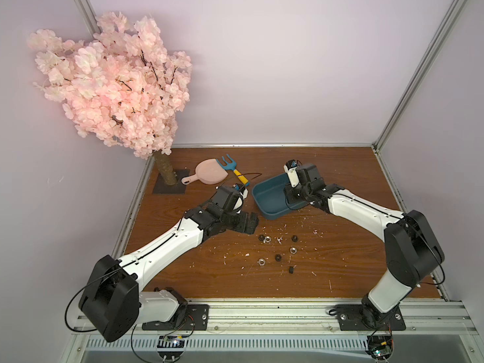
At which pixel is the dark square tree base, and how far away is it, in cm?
(179, 187), 107.3 cm
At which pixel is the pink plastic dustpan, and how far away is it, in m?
(208, 171), 1.135 m
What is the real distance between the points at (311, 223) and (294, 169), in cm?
33.6
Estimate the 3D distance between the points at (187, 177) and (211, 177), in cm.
11.1
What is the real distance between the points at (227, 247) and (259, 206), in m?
0.196
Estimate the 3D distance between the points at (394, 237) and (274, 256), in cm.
49.4
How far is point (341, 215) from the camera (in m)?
0.617
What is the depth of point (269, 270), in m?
0.842
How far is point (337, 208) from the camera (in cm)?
62.0
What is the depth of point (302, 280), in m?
0.826
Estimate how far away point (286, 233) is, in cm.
93.2
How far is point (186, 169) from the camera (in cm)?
115.5
